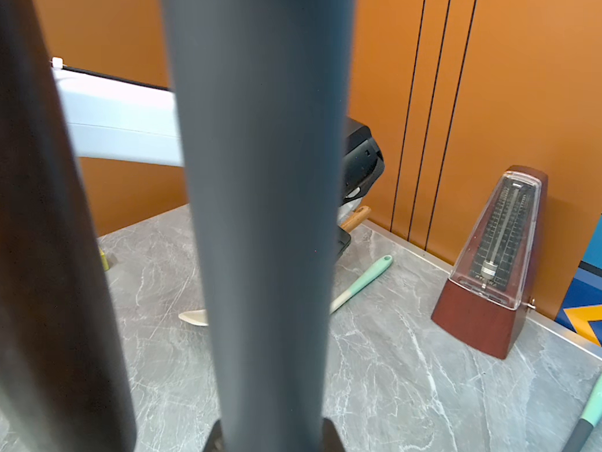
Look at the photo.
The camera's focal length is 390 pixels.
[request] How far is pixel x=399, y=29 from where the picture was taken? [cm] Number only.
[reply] 59.3
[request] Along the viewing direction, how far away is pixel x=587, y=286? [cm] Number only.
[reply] 53.1
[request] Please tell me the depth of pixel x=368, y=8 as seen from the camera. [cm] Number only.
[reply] 61.9
